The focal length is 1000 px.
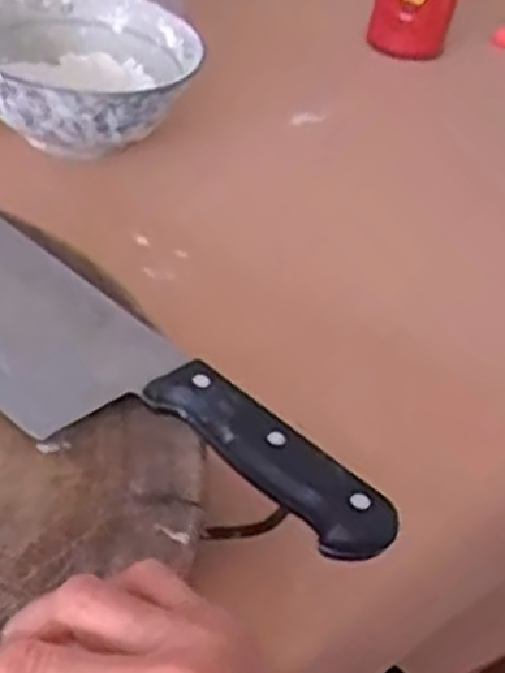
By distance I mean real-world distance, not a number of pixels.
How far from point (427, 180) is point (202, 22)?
23.1 centimetres

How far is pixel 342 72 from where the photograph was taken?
33.58 inches

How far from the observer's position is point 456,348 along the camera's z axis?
89.1cm

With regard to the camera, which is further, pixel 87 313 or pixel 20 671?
pixel 87 313

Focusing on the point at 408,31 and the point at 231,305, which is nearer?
the point at 408,31

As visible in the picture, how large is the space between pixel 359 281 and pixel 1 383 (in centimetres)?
57.5

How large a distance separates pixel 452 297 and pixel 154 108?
36.1cm

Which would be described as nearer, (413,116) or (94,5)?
(94,5)

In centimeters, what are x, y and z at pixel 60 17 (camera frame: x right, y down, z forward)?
(-12.8, -20.9, 67.7)

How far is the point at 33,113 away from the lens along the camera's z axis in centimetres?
58.3

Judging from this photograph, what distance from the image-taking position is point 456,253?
2.814 ft

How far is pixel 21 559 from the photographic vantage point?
0.34 m

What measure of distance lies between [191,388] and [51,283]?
0.301ft

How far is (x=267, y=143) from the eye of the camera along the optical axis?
90.7 centimetres

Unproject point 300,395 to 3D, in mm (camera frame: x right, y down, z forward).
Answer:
(47, 60, 1016)

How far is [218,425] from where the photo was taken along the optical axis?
15.25 inches

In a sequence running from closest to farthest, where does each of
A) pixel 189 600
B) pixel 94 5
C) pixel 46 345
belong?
pixel 189 600 < pixel 46 345 < pixel 94 5

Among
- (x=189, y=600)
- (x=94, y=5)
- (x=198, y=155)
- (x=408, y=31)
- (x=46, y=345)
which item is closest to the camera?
(x=189, y=600)

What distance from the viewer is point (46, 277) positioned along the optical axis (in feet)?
1.47

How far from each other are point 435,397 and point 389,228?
0.559 ft

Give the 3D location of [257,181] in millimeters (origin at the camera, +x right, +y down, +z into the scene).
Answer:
(2, -138, 928)

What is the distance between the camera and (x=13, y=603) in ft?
1.06

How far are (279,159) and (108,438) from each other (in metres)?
0.56
